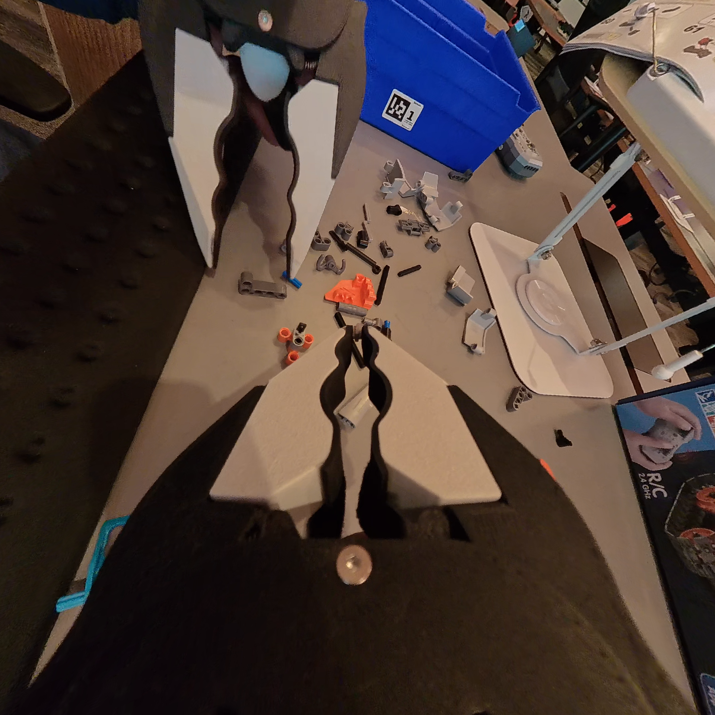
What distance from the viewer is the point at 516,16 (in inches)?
141.53

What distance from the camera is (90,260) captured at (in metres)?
0.153

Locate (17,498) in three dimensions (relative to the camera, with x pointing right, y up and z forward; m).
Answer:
(-0.125, -0.052, 0.110)

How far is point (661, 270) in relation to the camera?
157.8 centimetres

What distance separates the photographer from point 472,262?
343 mm

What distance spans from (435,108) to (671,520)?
1.576 feet

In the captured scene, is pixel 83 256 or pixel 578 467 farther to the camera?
pixel 578 467

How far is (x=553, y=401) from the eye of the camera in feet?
0.990

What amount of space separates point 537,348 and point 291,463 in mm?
329

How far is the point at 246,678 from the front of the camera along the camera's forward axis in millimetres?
38

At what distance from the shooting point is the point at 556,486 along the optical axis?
0.066 meters

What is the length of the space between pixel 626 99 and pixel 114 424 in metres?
0.425

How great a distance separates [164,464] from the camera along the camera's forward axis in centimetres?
14.9

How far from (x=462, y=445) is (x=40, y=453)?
15.7 cm

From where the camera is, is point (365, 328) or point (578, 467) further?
point (578, 467)

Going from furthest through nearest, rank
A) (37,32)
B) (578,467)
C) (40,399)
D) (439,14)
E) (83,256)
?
(37,32) > (439,14) > (578,467) > (83,256) > (40,399)

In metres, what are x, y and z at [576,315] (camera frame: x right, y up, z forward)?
(0.283, 0.054, 0.387)

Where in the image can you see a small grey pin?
(358, 330)
